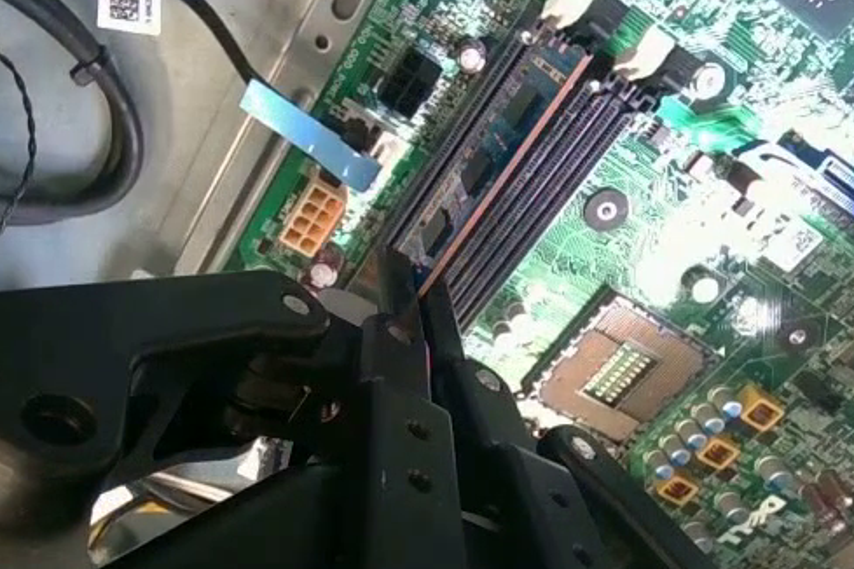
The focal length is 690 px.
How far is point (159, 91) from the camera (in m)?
0.182
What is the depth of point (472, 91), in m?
0.165
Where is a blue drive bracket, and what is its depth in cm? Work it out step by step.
Location: (262, 103)
Edge pixels: (247, 92), (372, 181)
Apparent span = sqrt((372 - 247)^2 + (181 - 92)^2) = 153 px
Real span: about 3.5 cm
Depth = focal length * real span / apparent span = 690 * 3.5 / 153 = 15.8 cm
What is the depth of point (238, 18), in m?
0.173
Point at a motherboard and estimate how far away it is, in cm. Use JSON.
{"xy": [643, 112], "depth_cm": 16.1}
